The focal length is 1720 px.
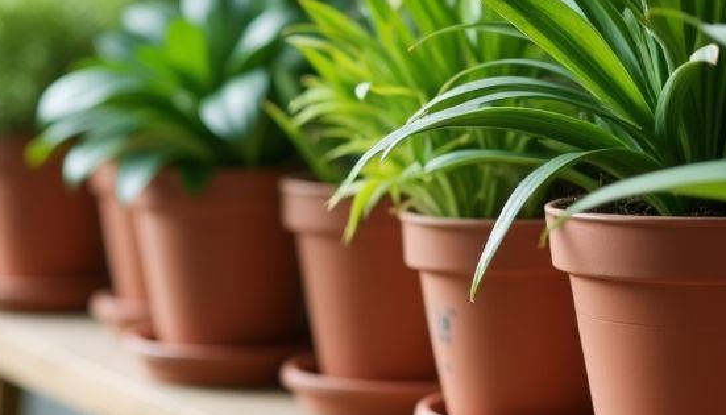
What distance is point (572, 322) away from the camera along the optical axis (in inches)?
37.1

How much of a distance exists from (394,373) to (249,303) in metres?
0.20

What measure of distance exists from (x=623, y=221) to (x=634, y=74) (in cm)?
9

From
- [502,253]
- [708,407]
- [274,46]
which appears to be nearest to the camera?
[708,407]

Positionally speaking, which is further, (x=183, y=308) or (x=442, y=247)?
(x=183, y=308)

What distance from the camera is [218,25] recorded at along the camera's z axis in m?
1.30

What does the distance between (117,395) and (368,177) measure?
365 mm

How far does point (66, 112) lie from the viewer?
1.25 metres

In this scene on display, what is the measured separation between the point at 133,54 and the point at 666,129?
64cm

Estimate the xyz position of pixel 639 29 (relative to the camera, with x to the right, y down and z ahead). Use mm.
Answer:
(131, -84, 813)

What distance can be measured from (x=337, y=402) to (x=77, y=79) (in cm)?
33

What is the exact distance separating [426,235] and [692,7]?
22 cm

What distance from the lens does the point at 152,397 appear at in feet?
4.13

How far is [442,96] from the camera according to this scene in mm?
815

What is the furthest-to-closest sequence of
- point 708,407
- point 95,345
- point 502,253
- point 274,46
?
point 95,345 > point 274,46 > point 502,253 > point 708,407

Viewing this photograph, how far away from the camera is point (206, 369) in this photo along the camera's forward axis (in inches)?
50.1

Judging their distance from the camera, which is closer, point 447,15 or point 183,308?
point 447,15

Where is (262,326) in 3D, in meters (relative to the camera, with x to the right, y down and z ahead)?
(-0.08, 0.09, 1.30)

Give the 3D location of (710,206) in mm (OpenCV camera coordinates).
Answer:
(162, -1, 805)

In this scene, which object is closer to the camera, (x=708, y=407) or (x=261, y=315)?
(x=708, y=407)

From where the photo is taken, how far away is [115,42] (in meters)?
1.39

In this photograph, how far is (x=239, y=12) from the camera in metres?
1.32

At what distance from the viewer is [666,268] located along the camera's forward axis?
2.47 ft
